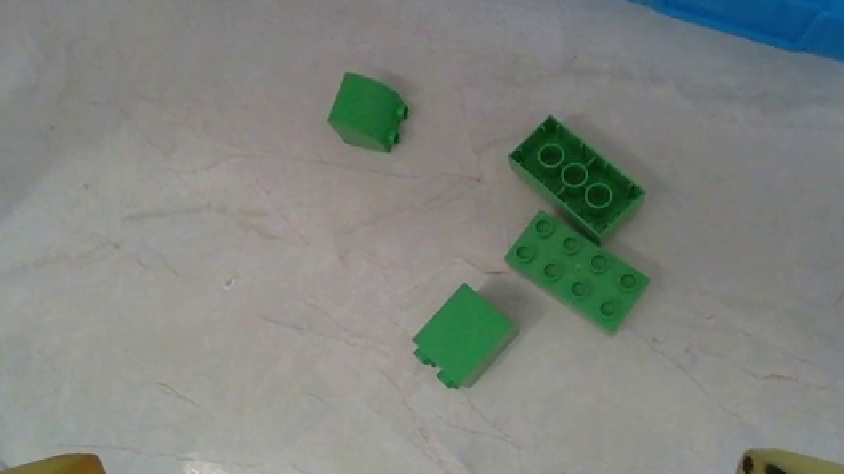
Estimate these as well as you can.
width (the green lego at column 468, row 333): 3.9 cm.
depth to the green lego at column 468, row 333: 30.0 cm.
